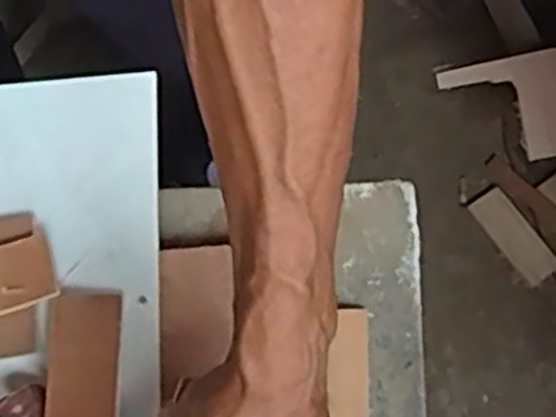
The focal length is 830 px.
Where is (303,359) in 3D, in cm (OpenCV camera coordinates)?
(1.1, 6.1, 34.4)

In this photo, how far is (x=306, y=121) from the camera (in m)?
0.303

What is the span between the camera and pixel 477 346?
1.076 metres

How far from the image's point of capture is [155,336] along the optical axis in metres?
0.527

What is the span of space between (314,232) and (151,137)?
26.1cm

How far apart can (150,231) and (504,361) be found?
2.198 ft

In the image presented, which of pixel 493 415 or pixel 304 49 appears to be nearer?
pixel 304 49

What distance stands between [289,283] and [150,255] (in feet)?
0.755

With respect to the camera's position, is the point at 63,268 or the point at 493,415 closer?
the point at 63,268

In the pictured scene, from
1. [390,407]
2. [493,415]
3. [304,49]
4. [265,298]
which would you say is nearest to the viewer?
[304,49]

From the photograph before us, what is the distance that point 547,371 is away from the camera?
3.508 feet

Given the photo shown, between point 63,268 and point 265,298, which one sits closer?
point 265,298

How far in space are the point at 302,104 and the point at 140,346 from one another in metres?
0.270

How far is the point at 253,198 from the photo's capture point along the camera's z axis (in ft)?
1.043

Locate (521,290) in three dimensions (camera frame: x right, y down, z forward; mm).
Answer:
(327, 111, 1101)

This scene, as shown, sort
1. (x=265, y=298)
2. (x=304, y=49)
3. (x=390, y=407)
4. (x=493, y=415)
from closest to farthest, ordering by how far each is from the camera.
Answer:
1. (x=304, y=49)
2. (x=265, y=298)
3. (x=390, y=407)
4. (x=493, y=415)

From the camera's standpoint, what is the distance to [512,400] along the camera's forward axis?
41.79 inches

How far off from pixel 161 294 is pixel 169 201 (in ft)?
0.209

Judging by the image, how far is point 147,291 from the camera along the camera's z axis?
1.749 ft

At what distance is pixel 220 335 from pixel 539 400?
67.6cm

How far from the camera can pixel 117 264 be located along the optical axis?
54.0 cm

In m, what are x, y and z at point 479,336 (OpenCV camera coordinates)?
(0.263, 0.167, 1.077)

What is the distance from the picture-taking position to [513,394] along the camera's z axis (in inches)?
41.85
